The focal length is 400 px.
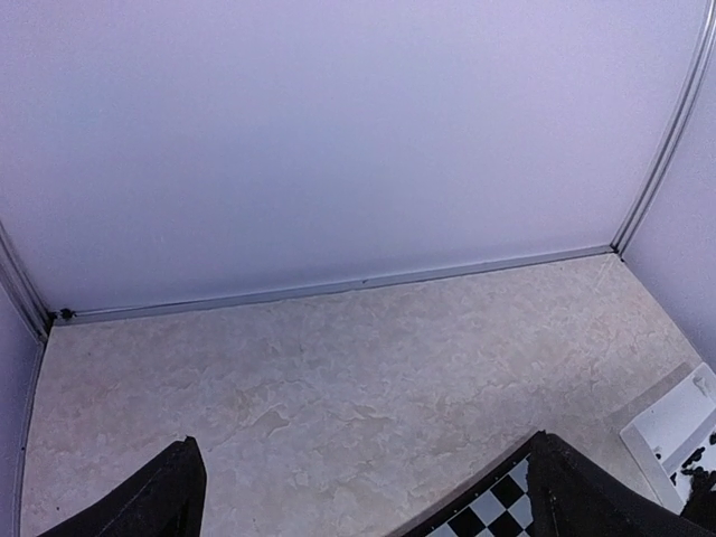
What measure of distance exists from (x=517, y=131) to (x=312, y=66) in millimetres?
319

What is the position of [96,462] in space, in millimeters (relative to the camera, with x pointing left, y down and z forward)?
(307, 226, 352)

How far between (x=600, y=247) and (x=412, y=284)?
1.676ft

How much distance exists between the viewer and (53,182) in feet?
1.26

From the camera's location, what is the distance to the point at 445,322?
0.58 m

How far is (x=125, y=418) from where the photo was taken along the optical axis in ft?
1.32

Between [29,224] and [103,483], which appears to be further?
[29,224]

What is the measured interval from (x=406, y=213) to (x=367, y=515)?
0.42 meters

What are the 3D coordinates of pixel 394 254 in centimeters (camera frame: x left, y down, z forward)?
(-5.6, -2.4, 64.0)

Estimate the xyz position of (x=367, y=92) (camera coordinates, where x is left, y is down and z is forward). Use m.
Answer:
(-0.009, -0.211, 0.441)

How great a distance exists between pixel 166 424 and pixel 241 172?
321 millimetres

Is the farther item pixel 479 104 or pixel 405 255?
pixel 405 255

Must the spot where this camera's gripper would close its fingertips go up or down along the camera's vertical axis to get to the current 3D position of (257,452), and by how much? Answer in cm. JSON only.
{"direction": "down", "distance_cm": 15.5}

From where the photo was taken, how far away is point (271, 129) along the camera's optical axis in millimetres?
440

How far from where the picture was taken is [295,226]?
1.795 ft

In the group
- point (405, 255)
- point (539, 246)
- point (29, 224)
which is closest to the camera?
point (29, 224)

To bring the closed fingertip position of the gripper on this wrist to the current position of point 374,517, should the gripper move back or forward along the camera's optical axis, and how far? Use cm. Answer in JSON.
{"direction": "forward", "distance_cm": 26.5}

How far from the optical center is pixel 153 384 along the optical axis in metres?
0.45

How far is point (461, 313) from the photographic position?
0.59 meters

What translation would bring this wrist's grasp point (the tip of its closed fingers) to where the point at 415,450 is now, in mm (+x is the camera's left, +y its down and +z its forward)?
(-64, 159, 329)

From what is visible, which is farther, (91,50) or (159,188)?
(159,188)

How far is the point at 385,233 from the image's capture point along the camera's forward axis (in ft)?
1.98

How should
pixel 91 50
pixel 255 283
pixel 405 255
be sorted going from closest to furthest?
pixel 91 50 → pixel 255 283 → pixel 405 255

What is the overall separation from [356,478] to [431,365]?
0.620 feet

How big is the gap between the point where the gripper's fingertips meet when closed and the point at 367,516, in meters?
0.34

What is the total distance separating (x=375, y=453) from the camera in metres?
0.42

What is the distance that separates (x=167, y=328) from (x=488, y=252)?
21.97 inches
